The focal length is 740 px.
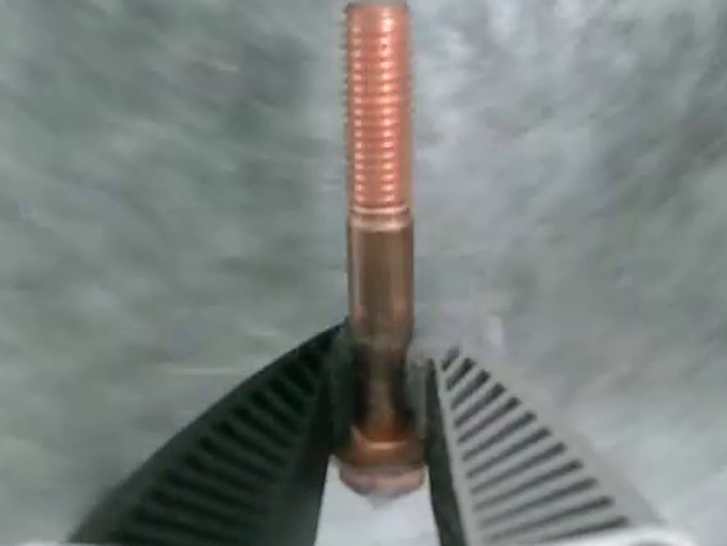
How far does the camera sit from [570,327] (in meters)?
0.147

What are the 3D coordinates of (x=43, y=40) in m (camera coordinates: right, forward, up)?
(-0.056, 0.130, 0.041)

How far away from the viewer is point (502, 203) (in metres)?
0.135

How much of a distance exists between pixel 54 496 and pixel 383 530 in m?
0.080

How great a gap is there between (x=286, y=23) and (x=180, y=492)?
2.97 inches

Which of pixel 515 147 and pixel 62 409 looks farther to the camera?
pixel 62 409

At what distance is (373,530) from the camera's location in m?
0.182

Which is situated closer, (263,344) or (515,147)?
(515,147)

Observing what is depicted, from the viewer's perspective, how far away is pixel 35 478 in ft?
0.605

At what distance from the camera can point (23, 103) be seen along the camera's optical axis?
13.7cm

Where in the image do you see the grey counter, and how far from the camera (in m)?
(701, 162), 0.126 m

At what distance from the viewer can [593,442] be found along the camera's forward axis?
16.1cm

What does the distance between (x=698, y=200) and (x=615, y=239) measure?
16 millimetres

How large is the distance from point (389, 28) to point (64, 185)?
0.256 feet

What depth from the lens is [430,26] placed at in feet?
0.395

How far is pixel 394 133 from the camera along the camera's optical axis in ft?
0.340

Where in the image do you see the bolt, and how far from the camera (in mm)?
(378, 162), 105 mm

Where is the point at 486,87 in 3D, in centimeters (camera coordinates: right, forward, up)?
(2.1, 12.4, 3.2)

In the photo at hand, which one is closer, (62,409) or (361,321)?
(361,321)
